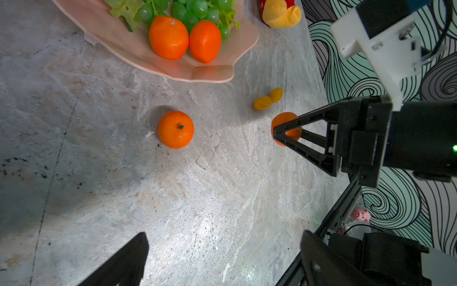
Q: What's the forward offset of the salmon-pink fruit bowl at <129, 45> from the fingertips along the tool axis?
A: 13.6 centimetres.
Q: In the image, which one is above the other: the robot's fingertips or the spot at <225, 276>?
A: The robot's fingertips.
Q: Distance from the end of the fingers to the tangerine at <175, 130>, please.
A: 12.5 centimetres.
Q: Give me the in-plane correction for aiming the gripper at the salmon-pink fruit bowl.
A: 9.8 centimetres left, 10.2 centimetres up.
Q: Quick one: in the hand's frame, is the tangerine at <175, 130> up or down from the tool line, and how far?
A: 2.1 centimetres up.
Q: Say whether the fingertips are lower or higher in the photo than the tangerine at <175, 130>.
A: Lower.
